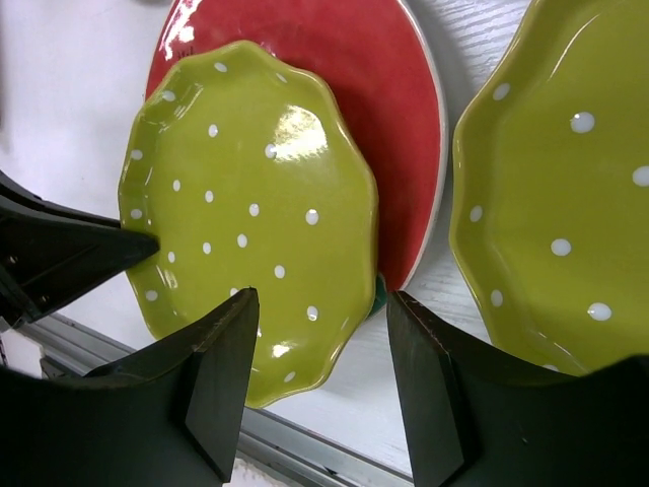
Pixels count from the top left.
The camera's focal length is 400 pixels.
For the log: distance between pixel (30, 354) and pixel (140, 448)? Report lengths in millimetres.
737 millimetres

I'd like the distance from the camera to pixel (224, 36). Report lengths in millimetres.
224 millimetres

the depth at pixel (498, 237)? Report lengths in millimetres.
167 millimetres

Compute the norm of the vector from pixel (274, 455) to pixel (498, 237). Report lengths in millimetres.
249 millimetres

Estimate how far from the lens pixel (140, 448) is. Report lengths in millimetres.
60 millimetres

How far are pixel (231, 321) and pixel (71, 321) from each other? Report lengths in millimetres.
502 millimetres

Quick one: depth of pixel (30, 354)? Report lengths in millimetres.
634 millimetres

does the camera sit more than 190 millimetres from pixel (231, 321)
No

